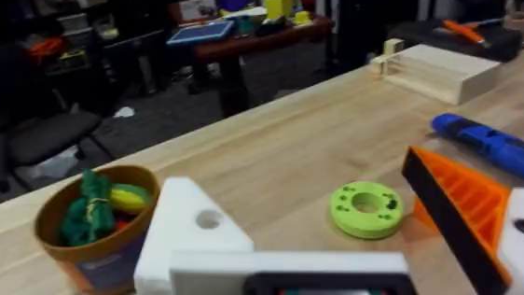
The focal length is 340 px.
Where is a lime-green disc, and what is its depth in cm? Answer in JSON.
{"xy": [366, 204], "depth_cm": 45.3}
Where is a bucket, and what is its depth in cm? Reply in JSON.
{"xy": [99, 262], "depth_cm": 35.5}
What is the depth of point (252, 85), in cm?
311.0
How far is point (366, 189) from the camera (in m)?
0.46
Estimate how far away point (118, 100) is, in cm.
334.5
